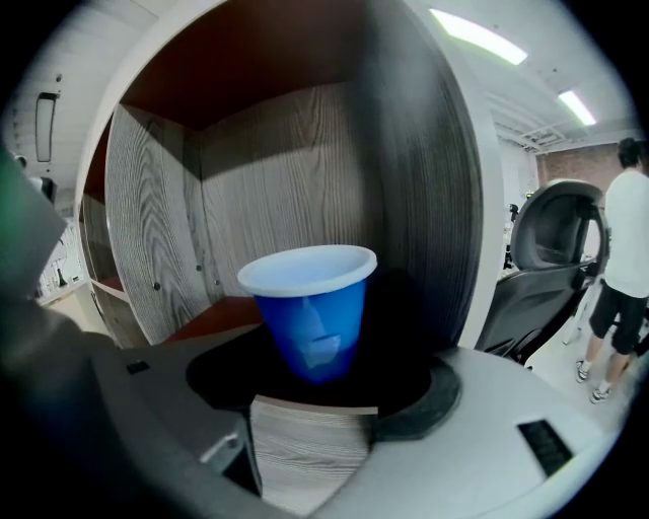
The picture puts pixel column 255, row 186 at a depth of 6.8 in.
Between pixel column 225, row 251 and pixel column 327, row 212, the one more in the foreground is pixel column 327, row 212.
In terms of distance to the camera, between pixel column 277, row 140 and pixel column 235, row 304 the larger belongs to pixel column 235, row 304.
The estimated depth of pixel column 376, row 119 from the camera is 4.6 in.
